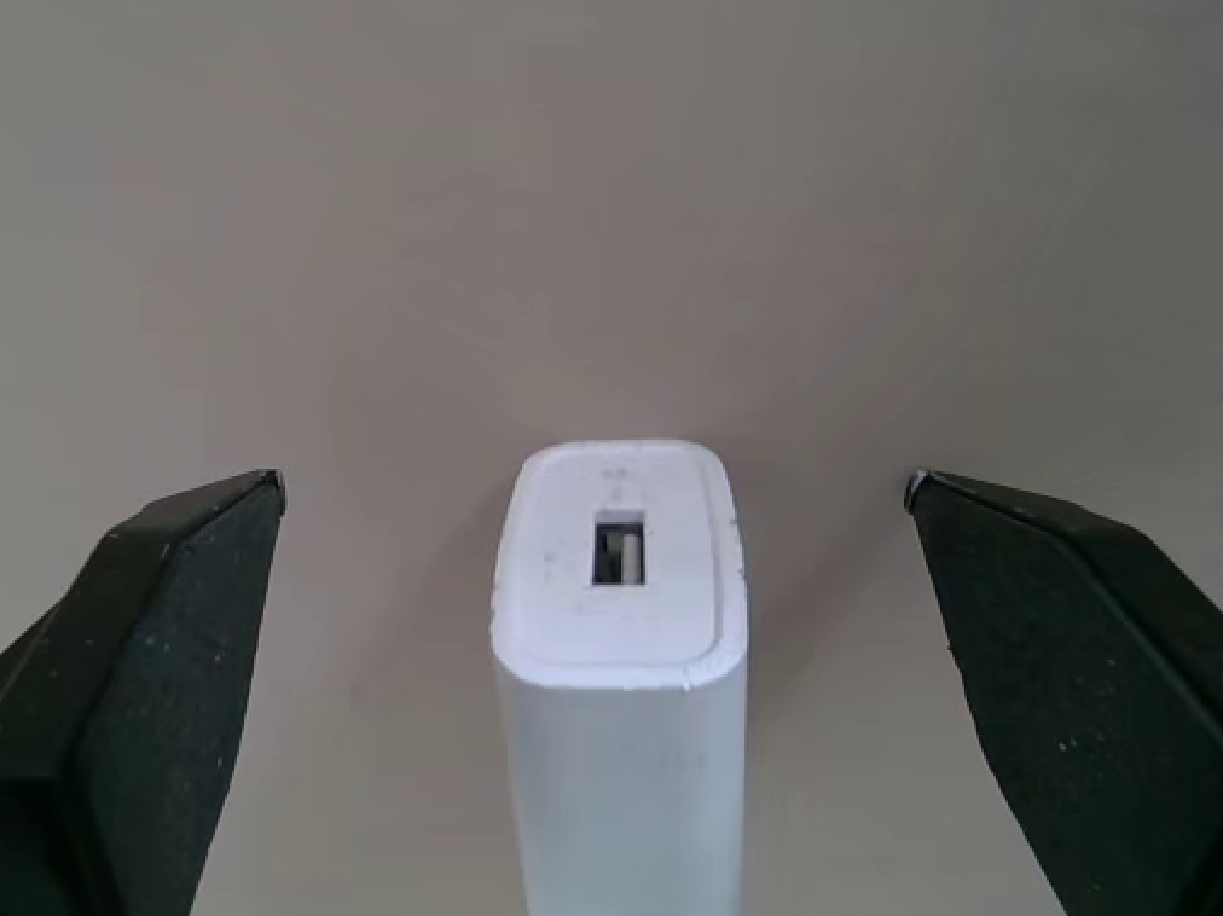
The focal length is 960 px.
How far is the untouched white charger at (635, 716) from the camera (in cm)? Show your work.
True span ≈ 2.2 cm
Endpoints: (503, 716), (743, 716)
Apparent span = 743 − 503 = 240 px
Distance = focal length × true span ÷ apparent span = 960 × 2.2 ÷ 240 = 8.8 cm
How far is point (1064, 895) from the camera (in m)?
0.076
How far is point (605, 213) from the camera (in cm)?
9.7
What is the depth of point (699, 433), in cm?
10.8
